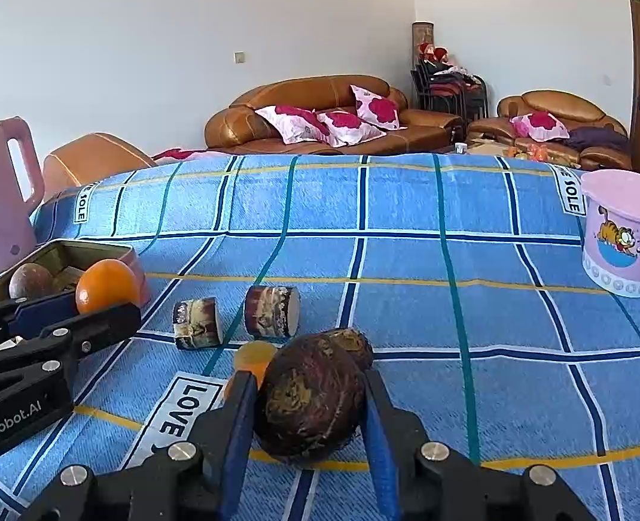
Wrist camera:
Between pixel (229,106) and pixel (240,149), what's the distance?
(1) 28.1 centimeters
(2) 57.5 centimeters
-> (2)
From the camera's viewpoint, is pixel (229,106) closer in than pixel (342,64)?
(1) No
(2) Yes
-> (2)
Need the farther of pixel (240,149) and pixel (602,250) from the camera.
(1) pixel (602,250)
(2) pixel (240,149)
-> (2)
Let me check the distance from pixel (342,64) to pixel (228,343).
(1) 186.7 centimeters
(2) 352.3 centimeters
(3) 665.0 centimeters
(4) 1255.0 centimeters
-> (2)
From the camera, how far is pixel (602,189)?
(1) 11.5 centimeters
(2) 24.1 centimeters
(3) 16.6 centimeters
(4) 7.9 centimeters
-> (2)
